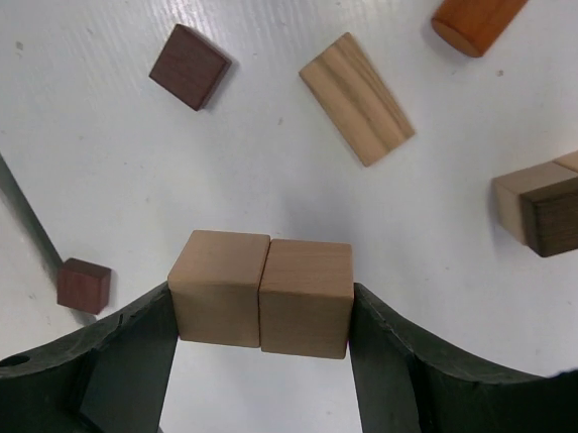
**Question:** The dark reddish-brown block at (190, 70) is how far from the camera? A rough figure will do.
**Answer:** The picture puts the dark reddish-brown block at (190, 70) at a depth of 8 in.

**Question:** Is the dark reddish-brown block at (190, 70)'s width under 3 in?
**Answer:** yes

